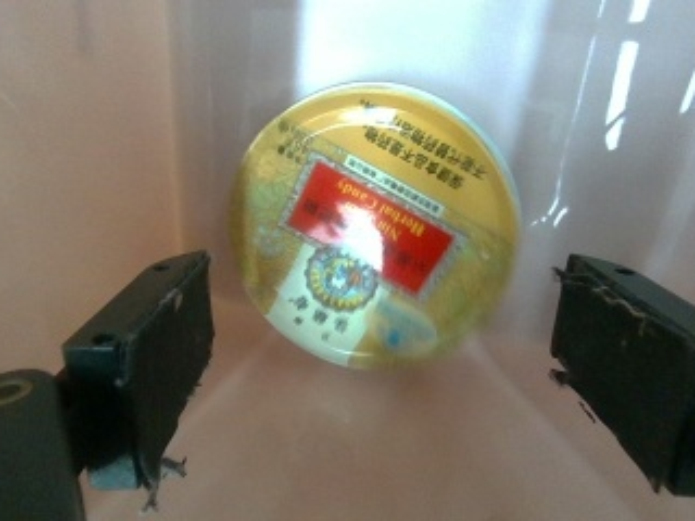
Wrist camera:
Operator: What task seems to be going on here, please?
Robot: The gripper seems to be positioned to pick up the round tin.
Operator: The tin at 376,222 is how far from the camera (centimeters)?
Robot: around 11.1 cm
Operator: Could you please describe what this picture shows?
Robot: A round, mostly gold tin with a red label sits in a shiny, pale pinkish container, with dark gripper fingers visible on either side.
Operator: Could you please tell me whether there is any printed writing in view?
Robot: Yes, there is printed writing in view.
